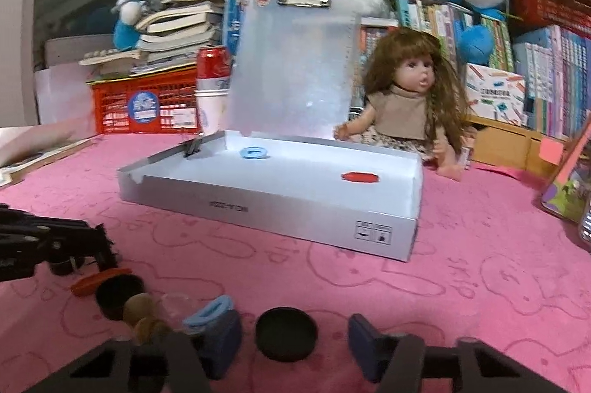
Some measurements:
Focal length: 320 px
Camera depth of the black cap seen at (286, 339) relative to the open box seen at (255, 206): closer.
The open box seen at (255, 206) is the target; the vertical direction the black cap seen at (286, 339) needs to travel in the image is up.
